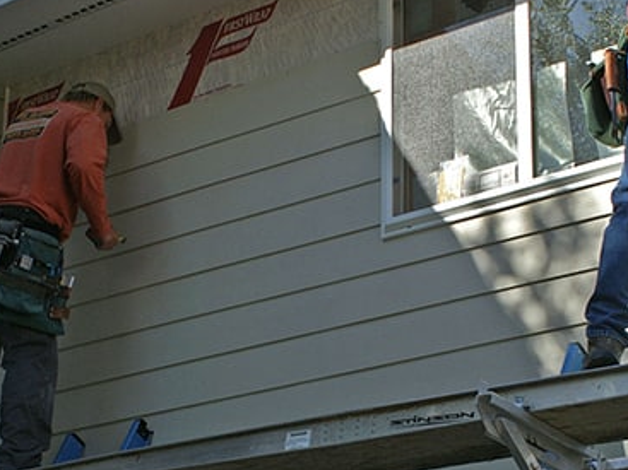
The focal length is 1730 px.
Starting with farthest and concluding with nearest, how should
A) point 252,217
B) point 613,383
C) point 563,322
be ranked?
point 252,217 > point 563,322 > point 613,383

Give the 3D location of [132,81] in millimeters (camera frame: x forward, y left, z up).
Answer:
(7894, 826, 702)

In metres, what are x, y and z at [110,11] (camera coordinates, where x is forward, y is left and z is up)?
(7.73, 0.91, 1.00)

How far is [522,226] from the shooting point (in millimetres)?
6230

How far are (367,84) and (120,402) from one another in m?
1.71

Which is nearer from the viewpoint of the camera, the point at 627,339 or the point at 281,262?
the point at 627,339

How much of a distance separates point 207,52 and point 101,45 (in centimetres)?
66

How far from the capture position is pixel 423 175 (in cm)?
664

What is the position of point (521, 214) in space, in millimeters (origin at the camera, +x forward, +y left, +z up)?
(6253, -748, 74)

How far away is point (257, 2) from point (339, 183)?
108 cm

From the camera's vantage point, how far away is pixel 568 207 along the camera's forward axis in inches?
241

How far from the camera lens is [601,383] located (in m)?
4.87

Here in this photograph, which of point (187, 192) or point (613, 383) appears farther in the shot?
point (187, 192)

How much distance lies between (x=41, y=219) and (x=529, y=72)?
7.03ft

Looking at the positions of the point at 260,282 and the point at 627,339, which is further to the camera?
the point at 260,282

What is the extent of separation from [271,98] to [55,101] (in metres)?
1.12

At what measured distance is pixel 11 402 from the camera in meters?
6.90

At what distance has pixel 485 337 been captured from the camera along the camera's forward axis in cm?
620

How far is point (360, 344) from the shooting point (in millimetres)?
6559

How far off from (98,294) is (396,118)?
168 cm

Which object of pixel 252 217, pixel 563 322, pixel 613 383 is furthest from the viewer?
pixel 252 217

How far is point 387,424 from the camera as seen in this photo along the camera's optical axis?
5282mm

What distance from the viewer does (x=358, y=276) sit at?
6679mm
